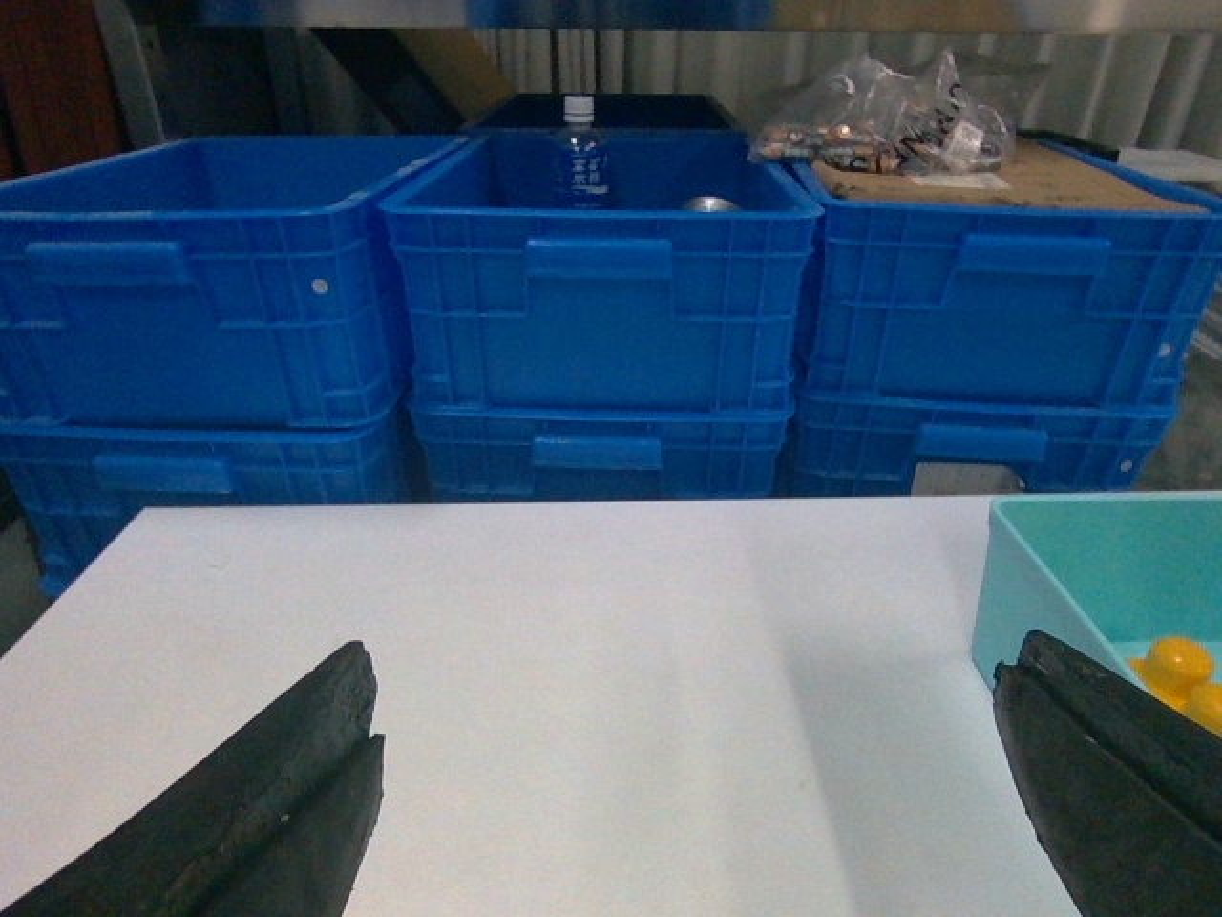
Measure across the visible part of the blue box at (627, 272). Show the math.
Actual size: about 29.0 cm
Opposite edges: (403, 272), (800, 272)
Apparent size = 800 - 403 = 397 px
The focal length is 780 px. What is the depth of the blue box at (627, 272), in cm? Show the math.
Depth = focal length * actual size / apparent size = 780 * 29.0 / 397 = 57.0 cm
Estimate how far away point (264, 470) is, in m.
0.584
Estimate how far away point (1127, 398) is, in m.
0.638
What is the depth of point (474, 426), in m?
0.622
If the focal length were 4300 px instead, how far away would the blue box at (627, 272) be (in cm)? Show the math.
Depth = focal length * actual size / apparent size = 4300 * 29.0 / 397 = 314.1 cm
